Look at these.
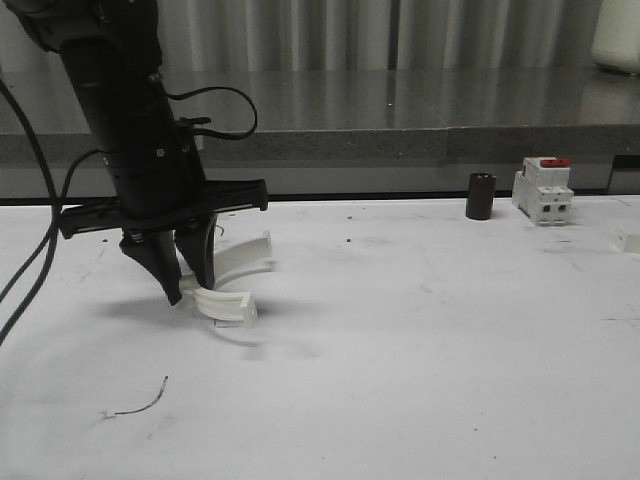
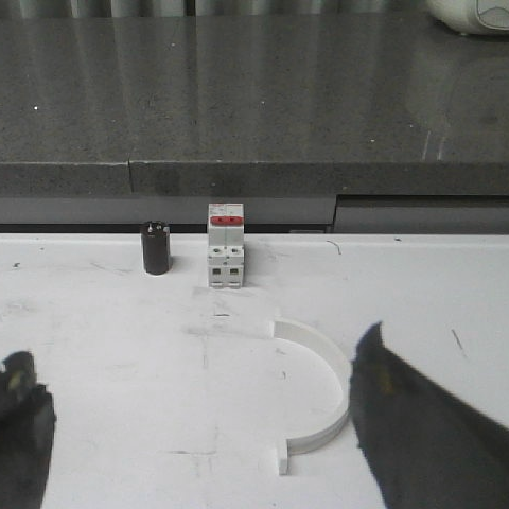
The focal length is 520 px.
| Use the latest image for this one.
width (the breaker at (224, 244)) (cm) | 3.6 |
